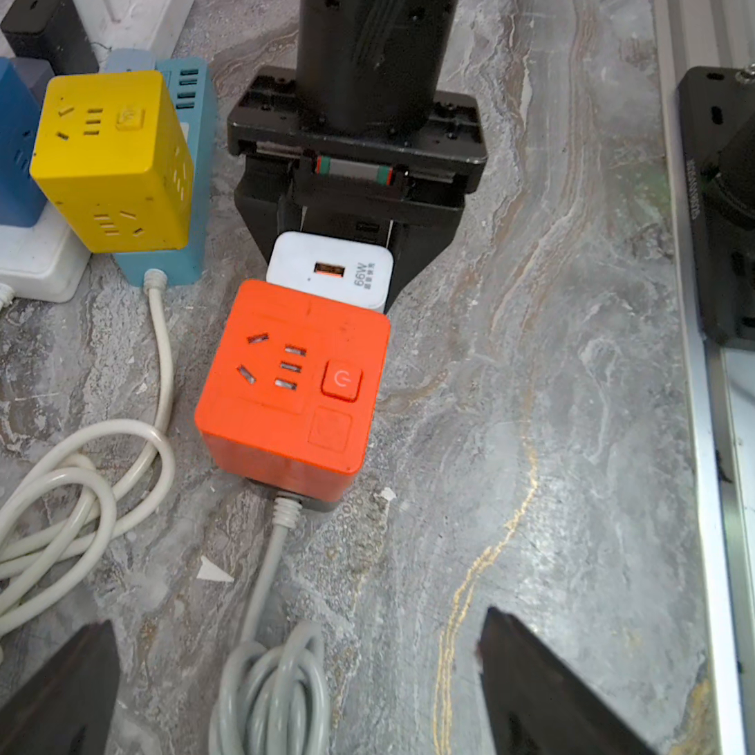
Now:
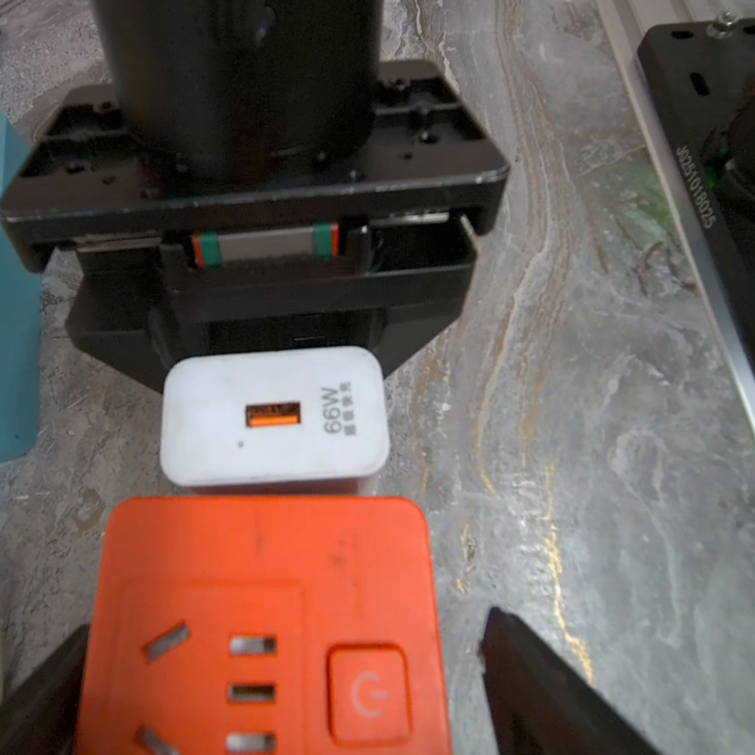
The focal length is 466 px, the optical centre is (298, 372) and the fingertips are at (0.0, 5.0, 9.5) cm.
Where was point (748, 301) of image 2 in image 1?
[704, 269]
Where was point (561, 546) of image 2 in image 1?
[533, 395]
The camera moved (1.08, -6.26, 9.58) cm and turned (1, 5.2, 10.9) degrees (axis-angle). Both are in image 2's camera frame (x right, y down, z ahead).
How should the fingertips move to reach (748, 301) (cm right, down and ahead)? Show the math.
Match in image 1: (704, 269)
Lens distortion: small
Corrected for the turn = (704, 269) rotated by (-1, -5.2, -10.9) degrees = (610, 219)
Shift in x = 610 − 748 = -138 px
Pixels from centre = 610 − 298 = 312 px
Depth = (focal length × move right − pixels from centre × move ahead) ÷ shift = (466 × 1.08 − 312 × 9.58) ÷ (-138) = (503.28 − 2988.96) ÷ (-138) = -2485.68 ÷ (-138) = 18.0 cm
Right of the camera ≈ 17.5 cm
Down from the camera ≈ -2.6 cm
Offset = (right, down, depth) − fingertips = (17.5, -2.6, 18.0) − (0.0, 5.0, 9.5) = (17.5, -7.6, 8.5) cm
Between the fingers? no
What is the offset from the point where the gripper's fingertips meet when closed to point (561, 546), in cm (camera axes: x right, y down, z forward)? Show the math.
Match in image 1: (533, 395)
Lens distortion: small
Corrected for the turn = (533, 395) rotated by (-1, -5.2, -10.9) degrees = (483, 363)
Shift in y = 363 − 546 = -183 px
Pixels from centre = 363 − 372 = -9 px
Depth = (focal length × move down − pixels from centre × move ahead) ÷ shift = (466 × (-6.26) − (-9) × 9.58) ÷ (-183) = (-2917.16 − (-86.22)) ÷ (-183) = -2830.94 ÷ (-183) = 15.5 cm
Right of the camera ≈ 8.8 cm
Down from the camera ≈ 5.4 cm
Offset = (right, down, depth) − fingertips = (8.8, 5.4, 15.5) − (0.0, 5.0, 9.5) = (8.8, 0.4, 6.0) cm
Between the fingers? no
